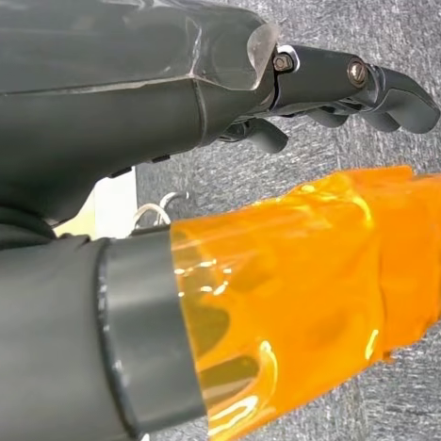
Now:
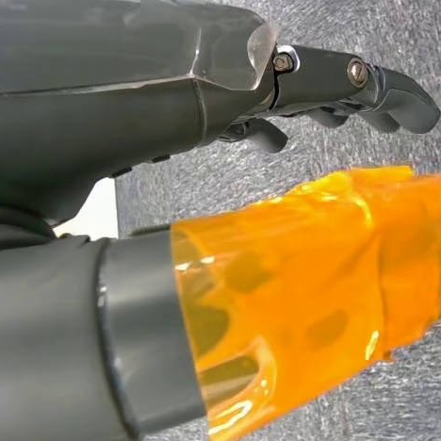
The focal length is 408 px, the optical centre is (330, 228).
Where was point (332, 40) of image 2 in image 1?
out of view
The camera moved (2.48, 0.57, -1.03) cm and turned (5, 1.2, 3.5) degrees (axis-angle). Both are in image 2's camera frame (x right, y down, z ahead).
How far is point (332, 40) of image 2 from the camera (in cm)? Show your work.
In image 1: out of view, so can't triangulate
Depth by eye ≈ 76.7 cm
